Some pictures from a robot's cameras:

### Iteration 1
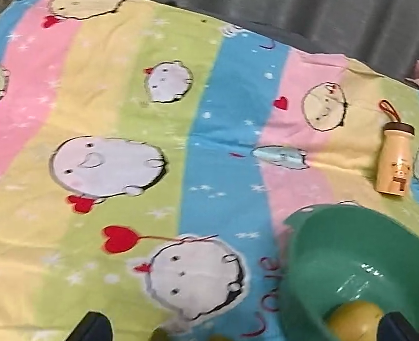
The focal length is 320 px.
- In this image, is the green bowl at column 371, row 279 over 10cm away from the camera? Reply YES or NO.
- YES.
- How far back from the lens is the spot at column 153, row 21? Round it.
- 50cm.
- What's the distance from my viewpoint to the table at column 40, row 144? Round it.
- 43cm.
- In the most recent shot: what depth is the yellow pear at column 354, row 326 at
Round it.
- 23cm.
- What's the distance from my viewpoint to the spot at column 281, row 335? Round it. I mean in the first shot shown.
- 26cm.

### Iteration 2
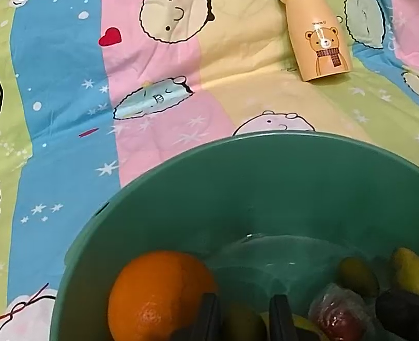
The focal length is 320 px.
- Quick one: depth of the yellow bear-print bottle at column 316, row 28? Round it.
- 34cm.
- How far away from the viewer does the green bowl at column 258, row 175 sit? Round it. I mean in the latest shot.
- 19cm.
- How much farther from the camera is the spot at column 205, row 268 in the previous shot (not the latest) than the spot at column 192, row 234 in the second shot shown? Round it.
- 13cm.
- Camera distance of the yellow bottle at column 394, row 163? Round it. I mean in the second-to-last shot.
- 51cm.
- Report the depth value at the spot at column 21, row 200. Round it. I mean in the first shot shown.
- 34cm.
